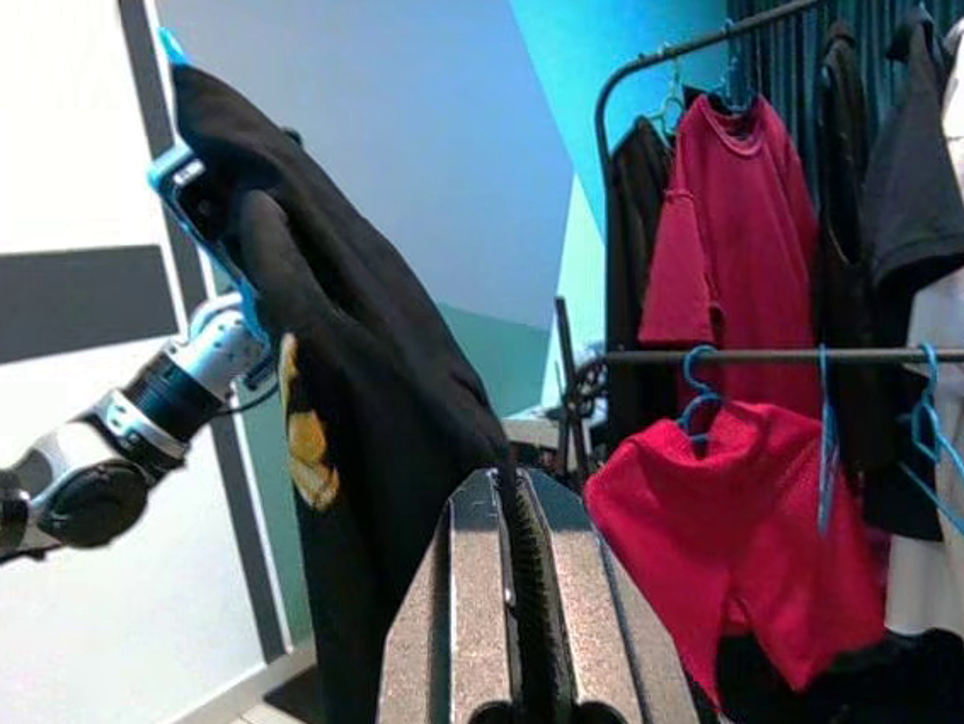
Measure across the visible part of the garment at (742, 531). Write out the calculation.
True span ≈ 35.8 cm
Opposite edges: (678, 426), (827, 667)
Apparent span = √((827 − 678)² + (667 − 426)²) = 283 px
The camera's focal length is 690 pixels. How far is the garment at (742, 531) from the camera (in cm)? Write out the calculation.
Depth = focal length × true span ÷ apparent span = 690 × 35.8 ÷ 283 = 87.3 cm
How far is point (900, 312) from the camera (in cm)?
82.1
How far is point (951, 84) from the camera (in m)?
0.83
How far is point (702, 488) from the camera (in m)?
0.85
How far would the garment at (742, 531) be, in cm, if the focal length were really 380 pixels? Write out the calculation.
Depth = focal length × true span ÷ apparent span = 380 × 35.8 ÷ 283 = 48.1 cm
